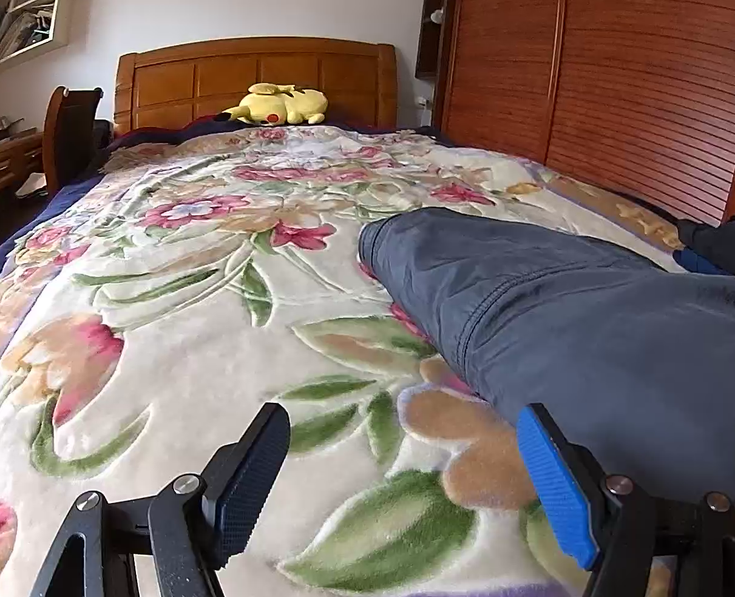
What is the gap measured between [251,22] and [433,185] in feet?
4.79

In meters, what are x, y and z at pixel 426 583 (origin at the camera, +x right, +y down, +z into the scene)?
(0.023, 0.128, 0.131)

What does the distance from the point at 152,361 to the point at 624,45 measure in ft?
3.96

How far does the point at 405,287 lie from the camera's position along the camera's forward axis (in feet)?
0.98

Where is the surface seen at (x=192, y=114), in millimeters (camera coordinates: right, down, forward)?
(-822, -846, 1443)

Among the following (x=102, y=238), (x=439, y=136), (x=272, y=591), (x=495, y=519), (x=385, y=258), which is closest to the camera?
(x=272, y=591)

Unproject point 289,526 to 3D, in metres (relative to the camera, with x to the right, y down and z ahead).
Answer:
(-0.041, 0.111, 0.157)

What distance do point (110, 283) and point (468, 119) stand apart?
1.47 m

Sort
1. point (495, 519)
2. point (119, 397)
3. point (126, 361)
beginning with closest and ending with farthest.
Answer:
point (495, 519) → point (119, 397) → point (126, 361)

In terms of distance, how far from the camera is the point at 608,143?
827 millimetres

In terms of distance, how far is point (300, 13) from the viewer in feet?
4.76

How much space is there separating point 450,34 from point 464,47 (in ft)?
0.36

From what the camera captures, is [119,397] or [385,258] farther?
[385,258]

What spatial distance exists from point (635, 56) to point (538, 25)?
1.399 feet

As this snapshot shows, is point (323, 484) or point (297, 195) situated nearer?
point (323, 484)

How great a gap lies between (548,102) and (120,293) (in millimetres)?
1244

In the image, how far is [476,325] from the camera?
21.4 centimetres

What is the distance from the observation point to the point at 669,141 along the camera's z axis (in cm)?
64.5

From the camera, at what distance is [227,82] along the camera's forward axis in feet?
4.76

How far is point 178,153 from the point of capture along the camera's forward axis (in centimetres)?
114.8

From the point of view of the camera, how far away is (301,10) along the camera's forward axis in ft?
4.75

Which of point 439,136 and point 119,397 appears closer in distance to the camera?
point 119,397

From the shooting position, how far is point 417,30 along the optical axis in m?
1.68
